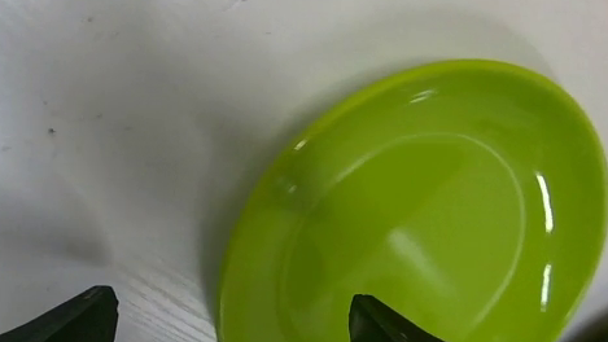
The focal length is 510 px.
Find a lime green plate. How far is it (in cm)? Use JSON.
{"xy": [445, 194], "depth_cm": 17.8}
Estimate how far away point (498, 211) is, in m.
0.188
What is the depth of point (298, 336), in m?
0.187
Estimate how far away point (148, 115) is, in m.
0.143
